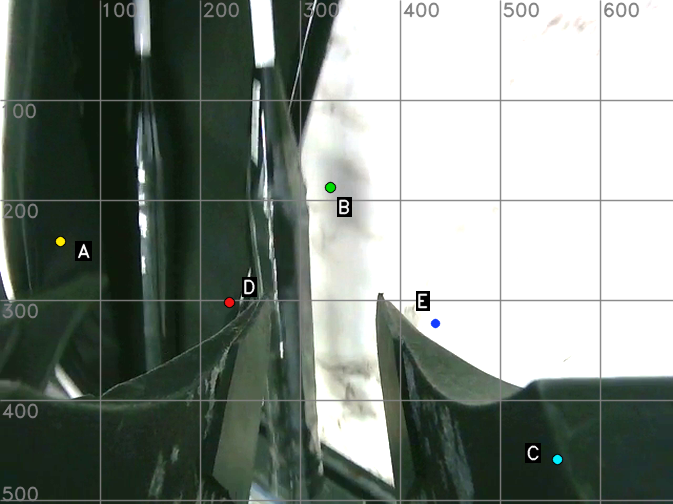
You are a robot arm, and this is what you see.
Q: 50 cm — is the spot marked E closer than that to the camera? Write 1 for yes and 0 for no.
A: 1
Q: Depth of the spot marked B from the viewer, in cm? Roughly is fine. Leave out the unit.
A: 20
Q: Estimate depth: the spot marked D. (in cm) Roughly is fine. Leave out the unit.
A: 26
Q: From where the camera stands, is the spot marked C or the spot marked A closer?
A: spot marked C
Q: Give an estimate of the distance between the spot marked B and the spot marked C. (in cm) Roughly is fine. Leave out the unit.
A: 18
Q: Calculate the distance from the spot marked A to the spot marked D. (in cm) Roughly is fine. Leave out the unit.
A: 11
